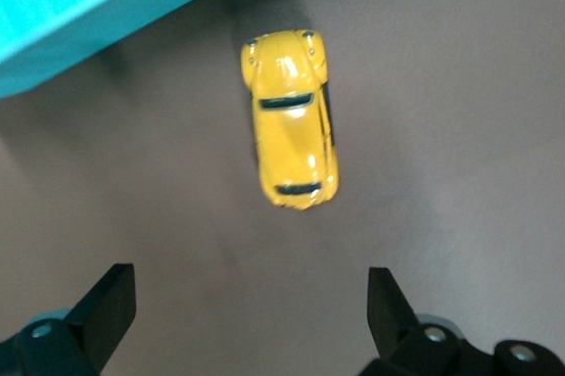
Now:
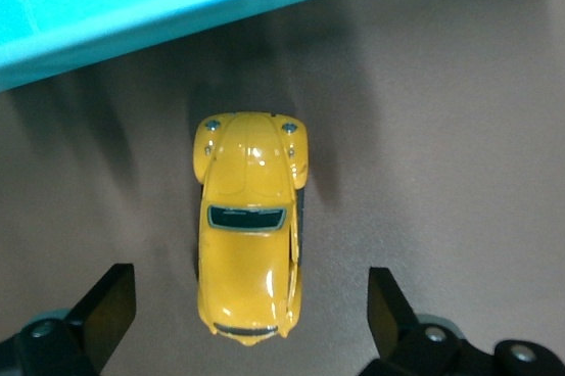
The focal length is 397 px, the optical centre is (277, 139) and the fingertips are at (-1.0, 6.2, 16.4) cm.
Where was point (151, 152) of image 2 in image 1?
[210, 78]
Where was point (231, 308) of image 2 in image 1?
[285, 170]
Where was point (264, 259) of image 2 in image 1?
[304, 128]
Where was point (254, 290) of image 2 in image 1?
[300, 153]
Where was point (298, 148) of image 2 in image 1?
[317, 48]
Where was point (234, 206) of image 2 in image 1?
[276, 96]
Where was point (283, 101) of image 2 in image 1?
[302, 20]
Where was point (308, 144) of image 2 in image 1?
[324, 46]
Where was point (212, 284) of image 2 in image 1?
[269, 154]
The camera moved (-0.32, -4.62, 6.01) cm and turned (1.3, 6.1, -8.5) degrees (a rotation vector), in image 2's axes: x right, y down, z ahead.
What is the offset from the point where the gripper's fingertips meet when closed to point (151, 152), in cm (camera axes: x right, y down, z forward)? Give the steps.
Same point in image 1: (210, 78)
Lens distortion: small
With the camera's turn undone = (210, 78) rotated by (-1.3, -6.1, 8.5) degrees = (175, 73)
Shift in y = 73 - 152 = -79 px
Pixels from centre = 73 - 139 = -66 px
Depth = (focal length * move down - pixels from centre * move ahead) / shift = (397 * (-4.62) - (-66) * 6.01) / (-79) = (-1834.14 - (-396.66)) / (-79) = -1437.48 / (-79) = 18.2 cm
Right of the camera = (x - centre x) * depth / focal length = (151 - 277) * 18.2 / 397 = -5.8 cm
Down from the camera = (y - centre y) * depth / focal length = (152 - 139) * 18.2 / 397 = 0.6 cm
Offset = (right, down, depth) - fingertips = (-5.8, 0.6, 18.2) - (-1.0, 6.2, 16.4) = (-4.8, -5.6, 1.8) cm
Between the fingers? no
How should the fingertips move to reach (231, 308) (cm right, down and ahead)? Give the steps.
Same point in image 1: (285, 170)
Lens distortion: small
With the camera's turn undone = (285, 170) rotated by (-1.3, -6.1, 8.5) degrees = (237, 177)
Shift in y = 177 - 308 = -131 px
Pixels from centre = 177 - 139 = 38 px
Depth = (focal length * move down - pixels from centre * move ahead) / shift = (397 * (-4.62) - 38 * 6.01) / (-131) = (-1834.14 - 228.38) / (-131) = -2062.52 / (-131) = 15.7 cm
Right of the camera = (x - centre x) * depth / focal length = (231 - 277) * 15.7 / 397 = -1.8 cm
Down from the camera = (y - centre y) * depth / focal length = (308 - 139) * 15.7 / 397 = 6.7 cm
Offset = (right, down, depth) - fingertips = (-1.8, 6.7, 15.7) - (-1.0, 6.2, 16.4) = (-0.8, 0.5, -0.7) cm
Between the fingers? yes
